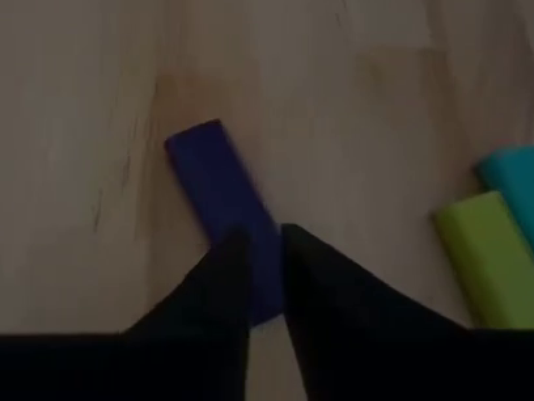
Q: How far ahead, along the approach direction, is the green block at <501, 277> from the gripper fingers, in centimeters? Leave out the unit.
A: 3.5
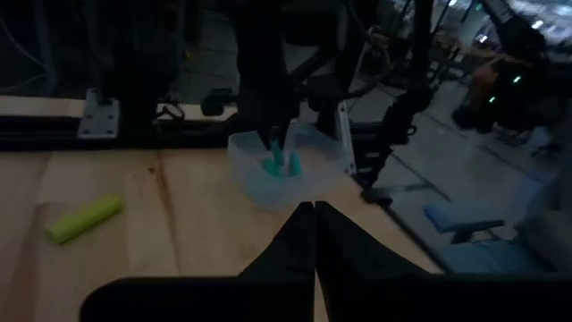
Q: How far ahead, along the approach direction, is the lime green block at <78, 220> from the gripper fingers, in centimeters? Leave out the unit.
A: 17.4
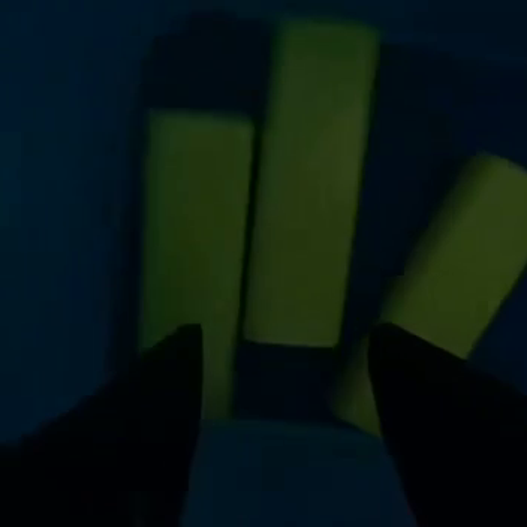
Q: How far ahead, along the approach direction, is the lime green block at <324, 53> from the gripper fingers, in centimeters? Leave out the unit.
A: 2.3
